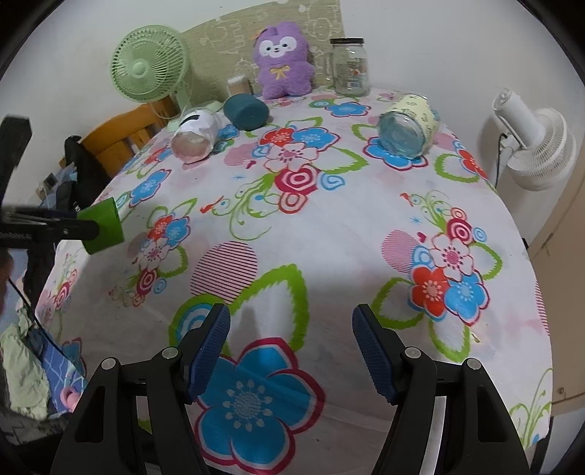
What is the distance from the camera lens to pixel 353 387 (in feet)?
0.35

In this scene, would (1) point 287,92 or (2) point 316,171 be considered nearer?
(2) point 316,171

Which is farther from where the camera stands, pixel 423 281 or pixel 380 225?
pixel 380 225

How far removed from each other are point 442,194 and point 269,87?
1.530 ft

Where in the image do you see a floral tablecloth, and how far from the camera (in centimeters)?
(329,227), 18.2 centimeters

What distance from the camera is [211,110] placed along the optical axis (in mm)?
494

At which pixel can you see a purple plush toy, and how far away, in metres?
(283, 62), 0.383 metres

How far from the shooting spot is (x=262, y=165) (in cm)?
26.0

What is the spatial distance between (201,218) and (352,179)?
0.525ft

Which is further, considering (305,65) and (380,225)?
(305,65)

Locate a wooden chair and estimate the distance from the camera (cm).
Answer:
[121,143], 65.9 cm

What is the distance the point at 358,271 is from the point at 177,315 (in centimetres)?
14.2

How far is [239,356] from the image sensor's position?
131mm

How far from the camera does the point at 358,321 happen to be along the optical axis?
10.7 cm

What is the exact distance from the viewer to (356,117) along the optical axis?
31.2cm

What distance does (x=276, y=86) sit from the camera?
1.403 feet

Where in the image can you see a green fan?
[150, 69]

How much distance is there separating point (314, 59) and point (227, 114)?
32.3 centimetres

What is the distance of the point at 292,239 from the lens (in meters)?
0.18

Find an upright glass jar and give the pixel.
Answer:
[349, 68]

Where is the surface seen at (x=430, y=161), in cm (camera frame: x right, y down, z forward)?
(16.7, -10.5, 21.6)

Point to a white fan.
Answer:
(538, 146)

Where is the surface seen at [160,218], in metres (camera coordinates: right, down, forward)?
(-0.160, -0.038, 0.241)
